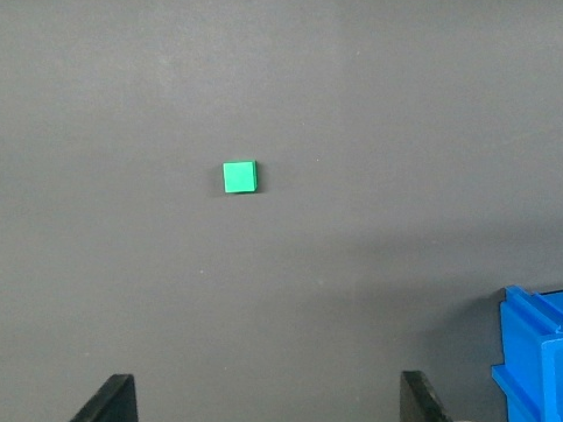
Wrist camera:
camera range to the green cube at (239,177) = 55.3 cm
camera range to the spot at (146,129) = 57.5 cm
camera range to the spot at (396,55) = 54.7 cm
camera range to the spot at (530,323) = 51.1 cm
